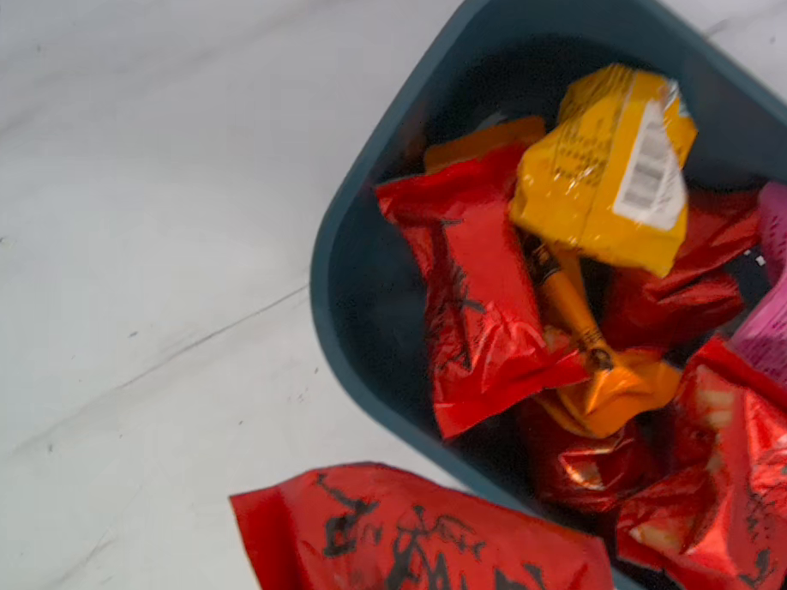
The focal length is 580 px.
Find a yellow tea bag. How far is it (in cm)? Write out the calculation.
Position in the image: (598, 185)
Edges: (589, 255), (633, 69)
Size in pixels = √((633 - 589)² + (255 - 69)²) = 191 px
True size ≈ 6.2 cm
Distance from the camera = focal length × true size / size in pixels = 580 × 6.2 / 191 = 18.8 cm
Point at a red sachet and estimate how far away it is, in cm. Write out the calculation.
Position in the image: (712, 525)
Edges: (680, 587), (778, 385)
Size in pixels = √((778 - 680)² + (587 - 385)²) = 225 px
True size ≈ 6.6 cm
Distance from the camera = focal length × true size / size in pixels = 580 × 6.6 / 225 = 17.0 cm
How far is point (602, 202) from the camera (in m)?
0.172
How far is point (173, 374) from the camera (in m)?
0.231
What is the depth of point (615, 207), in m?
0.172
